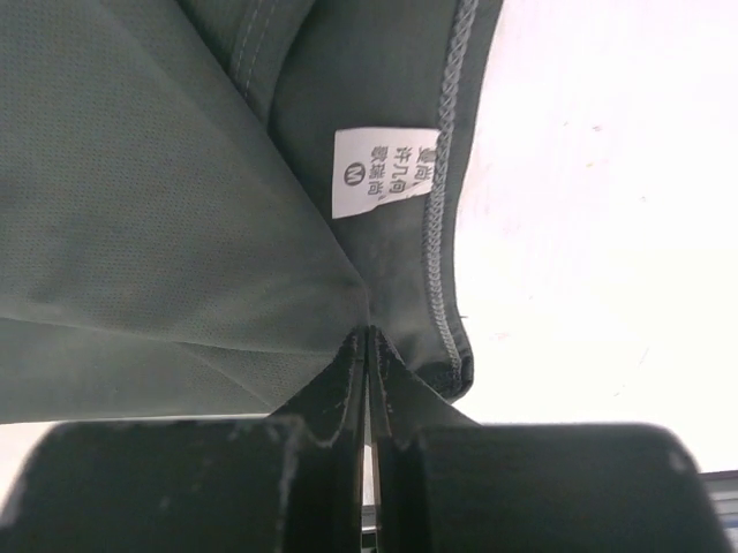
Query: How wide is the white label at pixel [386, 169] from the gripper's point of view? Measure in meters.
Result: 0.026 meters
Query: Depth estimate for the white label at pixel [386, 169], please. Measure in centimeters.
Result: 11.4 centimeters
